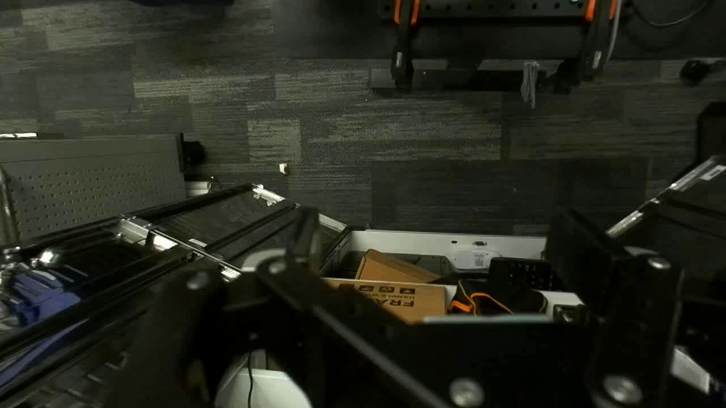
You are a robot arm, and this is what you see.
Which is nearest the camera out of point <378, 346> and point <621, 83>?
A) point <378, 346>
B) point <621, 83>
A)
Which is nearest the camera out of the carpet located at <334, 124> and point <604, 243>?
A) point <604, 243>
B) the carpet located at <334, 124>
A)
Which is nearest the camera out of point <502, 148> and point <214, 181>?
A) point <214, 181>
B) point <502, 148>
B)
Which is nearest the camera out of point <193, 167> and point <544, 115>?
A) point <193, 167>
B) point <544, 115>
B)
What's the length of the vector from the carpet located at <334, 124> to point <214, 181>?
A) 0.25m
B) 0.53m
B)
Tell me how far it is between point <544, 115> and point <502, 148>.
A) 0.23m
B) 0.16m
B)
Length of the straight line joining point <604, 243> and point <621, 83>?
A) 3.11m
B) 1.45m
B)
